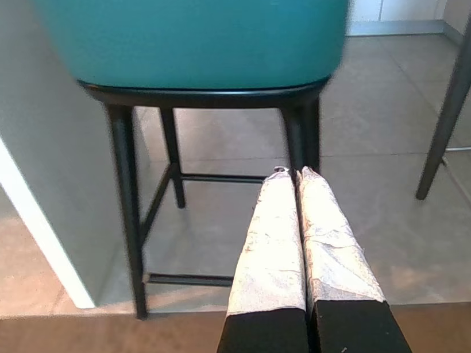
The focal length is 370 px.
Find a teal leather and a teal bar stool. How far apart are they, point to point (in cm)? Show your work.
Teal leather: pixel (138, 38), depth ≈ 40.6 cm
Teal bar stool: pixel (169, 50), depth ≈ 41.3 cm
Gap in the image plane ≈ 3.4 cm
Depth gap = 41.3 - 40.6 = 0.7 cm
Total distance = √(gap in the image plane² + depth gap²) = √(3.4² + 0.7²) = 3.5 cm
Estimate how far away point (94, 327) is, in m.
0.818
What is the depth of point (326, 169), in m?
1.242
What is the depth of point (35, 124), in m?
0.641
